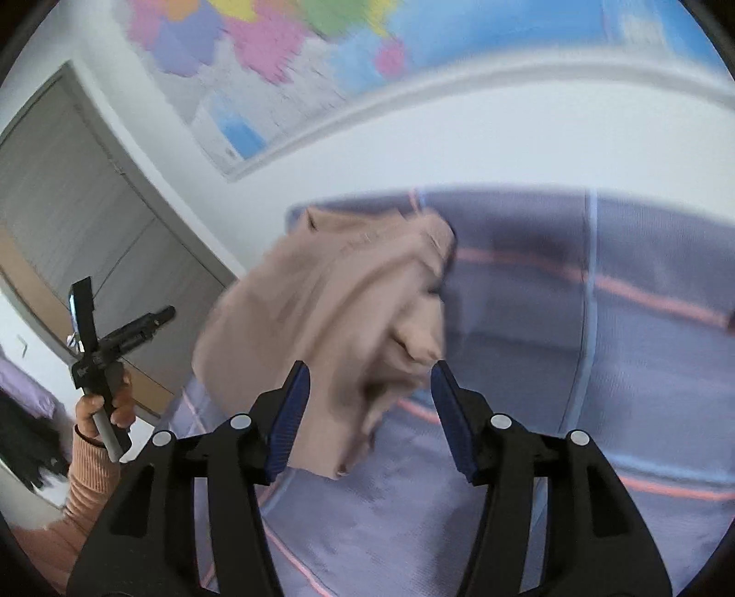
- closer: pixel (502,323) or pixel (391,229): Pixel (502,323).
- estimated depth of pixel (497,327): 18 cm.
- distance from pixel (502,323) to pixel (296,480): 19 cm.
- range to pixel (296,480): 17 cm.
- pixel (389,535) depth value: 12 cm.
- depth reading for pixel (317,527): 14 cm.
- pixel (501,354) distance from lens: 16 cm.
